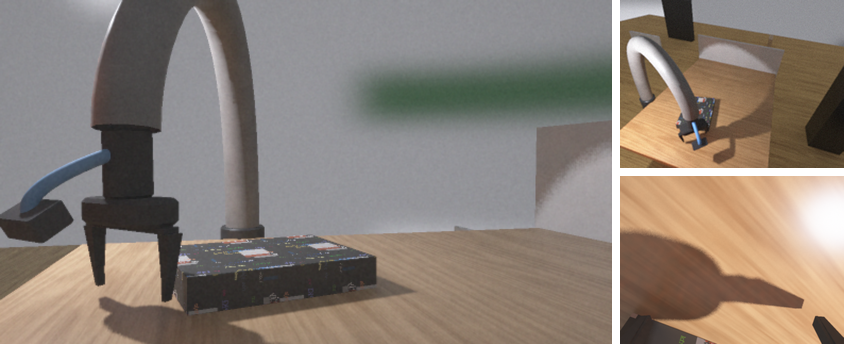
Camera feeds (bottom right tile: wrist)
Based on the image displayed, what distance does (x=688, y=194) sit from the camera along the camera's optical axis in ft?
0.28

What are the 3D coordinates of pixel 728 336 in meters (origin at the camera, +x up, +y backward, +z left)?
(-0.066, -0.141, 0.003)

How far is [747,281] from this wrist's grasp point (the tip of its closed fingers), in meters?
0.03

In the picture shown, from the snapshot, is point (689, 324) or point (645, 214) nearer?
point (645, 214)

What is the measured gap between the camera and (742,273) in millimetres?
109

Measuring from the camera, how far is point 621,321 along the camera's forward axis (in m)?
0.13

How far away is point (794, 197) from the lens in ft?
0.28

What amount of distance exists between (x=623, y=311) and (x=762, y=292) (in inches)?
4.24

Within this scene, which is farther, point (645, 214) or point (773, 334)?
point (773, 334)

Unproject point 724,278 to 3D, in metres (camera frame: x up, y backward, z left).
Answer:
(-0.012, -0.111, 0.005)

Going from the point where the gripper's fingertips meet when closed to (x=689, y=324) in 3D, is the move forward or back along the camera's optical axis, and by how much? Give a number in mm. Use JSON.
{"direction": "forward", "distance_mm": 23}

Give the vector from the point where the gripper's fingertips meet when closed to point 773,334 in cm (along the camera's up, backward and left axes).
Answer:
(-2.2, -2.7, -3.5)

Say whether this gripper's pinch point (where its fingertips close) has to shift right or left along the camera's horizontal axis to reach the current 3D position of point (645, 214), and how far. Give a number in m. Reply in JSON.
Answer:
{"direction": "left", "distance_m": 0.048}

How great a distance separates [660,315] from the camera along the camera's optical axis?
0.13 metres

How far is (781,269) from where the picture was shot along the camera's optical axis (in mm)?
107

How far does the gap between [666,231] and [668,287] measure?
1.64 inches

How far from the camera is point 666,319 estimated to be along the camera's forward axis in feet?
0.43

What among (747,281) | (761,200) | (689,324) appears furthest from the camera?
(689,324)

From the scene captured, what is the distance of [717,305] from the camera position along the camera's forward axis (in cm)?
12.4

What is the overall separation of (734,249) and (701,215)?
2.8 centimetres

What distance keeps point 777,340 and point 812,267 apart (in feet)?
0.25

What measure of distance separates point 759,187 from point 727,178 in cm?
1.7

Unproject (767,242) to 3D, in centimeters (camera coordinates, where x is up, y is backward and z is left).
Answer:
(1.0, -9.8, -2.1)

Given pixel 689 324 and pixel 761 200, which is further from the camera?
pixel 689 324

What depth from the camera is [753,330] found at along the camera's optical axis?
0.14 metres

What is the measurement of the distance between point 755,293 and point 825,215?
2.57 inches

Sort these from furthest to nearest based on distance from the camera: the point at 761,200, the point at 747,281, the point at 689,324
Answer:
the point at 689,324 > the point at 747,281 > the point at 761,200
